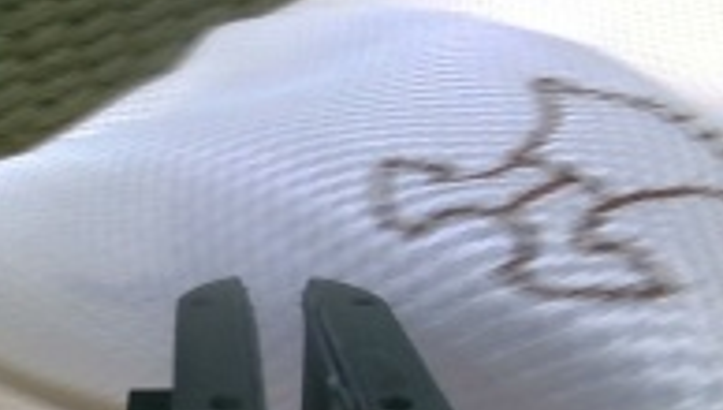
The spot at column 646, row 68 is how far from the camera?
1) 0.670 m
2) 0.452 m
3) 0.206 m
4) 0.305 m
4) 0.305 m
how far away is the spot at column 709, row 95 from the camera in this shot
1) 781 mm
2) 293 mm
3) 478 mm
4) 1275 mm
2) 293 mm
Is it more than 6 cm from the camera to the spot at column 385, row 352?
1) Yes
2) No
1) Yes
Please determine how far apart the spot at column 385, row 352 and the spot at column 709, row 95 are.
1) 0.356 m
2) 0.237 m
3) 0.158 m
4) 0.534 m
2) 0.237 m
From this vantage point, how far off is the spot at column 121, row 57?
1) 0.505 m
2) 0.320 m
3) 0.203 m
2) 0.320 m
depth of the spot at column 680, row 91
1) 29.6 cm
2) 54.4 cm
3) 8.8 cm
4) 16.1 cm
1) 29.6 cm
